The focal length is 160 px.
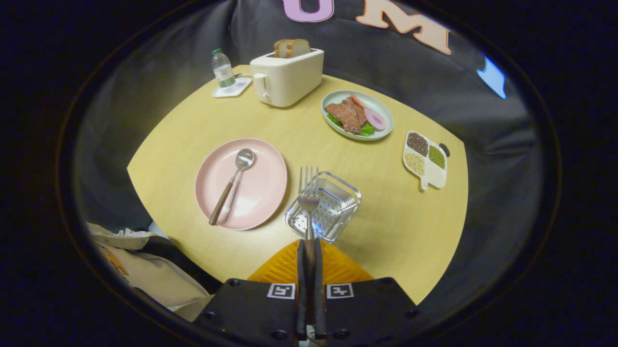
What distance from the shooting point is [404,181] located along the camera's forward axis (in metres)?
0.326

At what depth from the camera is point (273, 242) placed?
275 millimetres

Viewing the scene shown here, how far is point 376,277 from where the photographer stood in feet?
0.810

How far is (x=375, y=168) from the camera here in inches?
13.31

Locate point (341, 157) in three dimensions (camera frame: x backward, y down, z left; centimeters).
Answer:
(-34.6, -5.6, -6.5)

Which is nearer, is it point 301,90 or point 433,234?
point 433,234

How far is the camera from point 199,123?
1.254ft

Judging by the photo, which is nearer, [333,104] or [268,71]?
[268,71]

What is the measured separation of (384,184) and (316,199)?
207mm

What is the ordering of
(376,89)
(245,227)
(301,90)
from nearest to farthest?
(245,227), (301,90), (376,89)

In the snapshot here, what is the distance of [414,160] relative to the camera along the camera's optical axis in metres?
0.329

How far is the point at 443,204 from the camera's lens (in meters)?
0.302

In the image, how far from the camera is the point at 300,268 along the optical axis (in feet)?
0.290

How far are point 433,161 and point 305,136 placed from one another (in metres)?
0.348

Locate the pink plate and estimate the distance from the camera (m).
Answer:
[260, 193], 0.304 m

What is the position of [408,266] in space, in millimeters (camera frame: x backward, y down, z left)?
(-252, 223, -216)

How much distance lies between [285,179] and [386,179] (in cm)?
22.0

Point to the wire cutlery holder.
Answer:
(333, 212)

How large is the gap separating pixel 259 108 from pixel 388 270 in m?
0.575

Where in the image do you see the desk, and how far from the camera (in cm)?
[386,226], 28.9 cm
